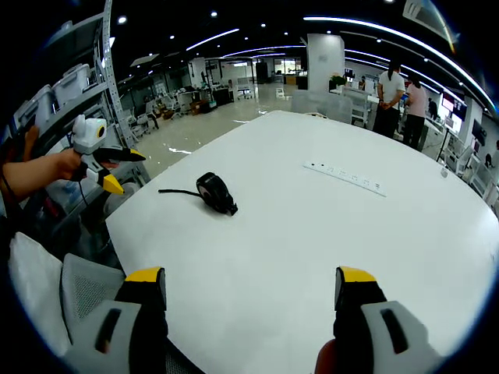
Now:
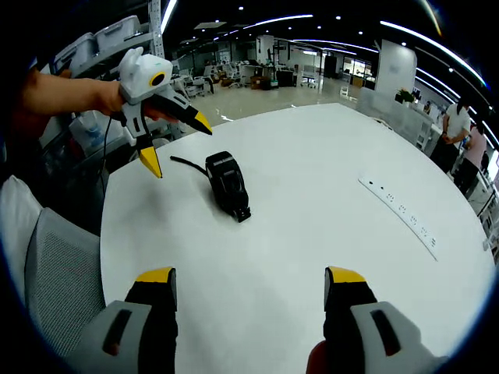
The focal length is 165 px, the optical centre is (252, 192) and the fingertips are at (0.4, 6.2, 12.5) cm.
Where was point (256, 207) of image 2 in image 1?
[241, 203]
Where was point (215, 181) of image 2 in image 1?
[211, 193]
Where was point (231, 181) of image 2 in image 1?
[222, 190]
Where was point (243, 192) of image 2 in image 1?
[229, 196]
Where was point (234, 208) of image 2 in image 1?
[226, 208]
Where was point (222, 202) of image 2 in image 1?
[217, 206]
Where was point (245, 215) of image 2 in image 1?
[234, 209]
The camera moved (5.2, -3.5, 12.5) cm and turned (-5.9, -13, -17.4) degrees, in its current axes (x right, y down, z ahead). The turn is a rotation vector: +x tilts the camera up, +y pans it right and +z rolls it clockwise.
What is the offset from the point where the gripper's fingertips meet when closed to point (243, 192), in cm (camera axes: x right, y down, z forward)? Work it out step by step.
Match in image 1: (229, 196)
Lens distortion: small
Corrected for the turn = (229, 196) rotated by (5.9, 13, 17.4) degrees = (269, 178)
Shift in x = 269 - 243 = 26 px
Pixels from centre = 269 - 252 = 17 px
Depth = (focal length * move right - pixels from centre * move ahead) / shift = (165 * 5.2 - 17 * 12.5) / 26 = (858 - 212.5) / 26 = 645.5 / 26 = 24.8 cm
Right of the camera = (x - centre x) * depth / focal length = (243 - 252) * 24.8 / 165 = -1.4 cm
Down from the camera = (y - centre y) * depth / focal length = (192 - 192) * 24.8 / 165 = 0.0 cm
From the fingertips = (right, down, depth) - fingertips = (-1.4, 0.0, 24.8) - (0.4, 6.2, 12.5) = (-1.8, -6.2, 12.3) cm
Between the fingers? no
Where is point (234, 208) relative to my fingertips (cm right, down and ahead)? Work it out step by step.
Match in image 1: (226, 208)
Lens distortion: small
Corrected for the turn = (226, 208) rotated by (5.9, 13, 17.4) degrees = (262, 188)
Shift in x = 262 - 234 = 28 px
Pixels from centre = 262 - 252 = 10 px
Depth = (focal length * move right - pixels from centre * move ahead) / shift = (165 * 5.2 - 10 * 12.5) / 28 = (858 - 125) / 28 = 733 / 28 = 26.2 cm
Right of the camera = (x - centre x) * depth / focal length = (234 - 252) * 26.2 / 165 = -2.9 cm
Down from the camera = (y - centre y) * depth / focal length = (208 - 192) * 26.2 / 165 = 2.5 cm
From the fingertips = (right, down, depth) - fingertips = (-2.9, 2.5, 26.2) - (0.4, 6.2, 12.5) = (-3.3, -3.7, 13.7) cm
Between the fingers? no
